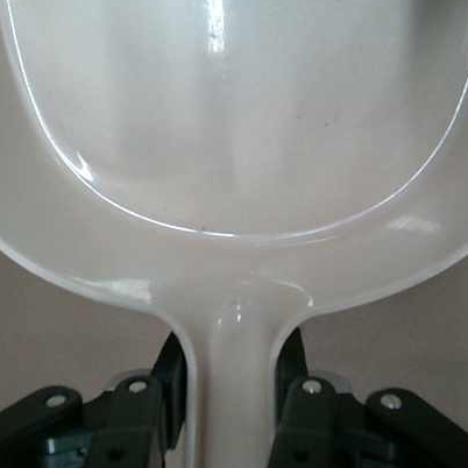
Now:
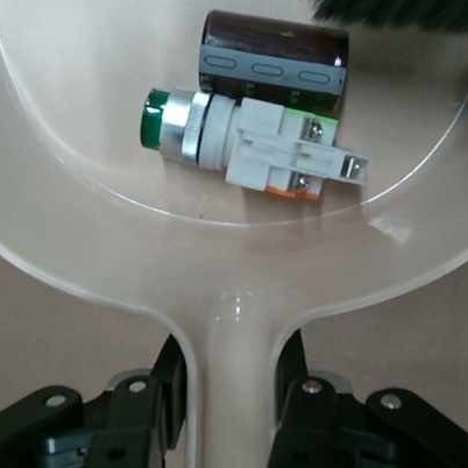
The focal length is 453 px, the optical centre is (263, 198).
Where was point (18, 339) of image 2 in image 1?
[29, 343]
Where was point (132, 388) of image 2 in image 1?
on the gripper
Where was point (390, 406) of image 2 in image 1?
on the gripper
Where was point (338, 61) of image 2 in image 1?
moved
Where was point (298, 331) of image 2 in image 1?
[297, 329]
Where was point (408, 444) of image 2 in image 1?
on the gripper
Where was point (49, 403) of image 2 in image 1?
on the gripper
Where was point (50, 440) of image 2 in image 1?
on the gripper
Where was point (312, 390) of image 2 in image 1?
on the gripper
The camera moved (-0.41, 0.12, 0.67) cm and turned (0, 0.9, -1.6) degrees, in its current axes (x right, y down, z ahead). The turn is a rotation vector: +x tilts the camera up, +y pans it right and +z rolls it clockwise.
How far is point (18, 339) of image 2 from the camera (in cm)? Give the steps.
In image 1: (29, 343)
Lens distortion: small
With the camera's turn undone = (29, 343) rotated by (0, -0.9, 1.6) degrees = (16, 337)
Disparity in x = 16 − 18 = -2 px, too small to triangulate
Estimated depth ≈ 21.1 cm
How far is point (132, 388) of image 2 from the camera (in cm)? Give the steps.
In image 1: it moves with the camera, so can't triangulate
Estimated depth ≈ 11.7 cm
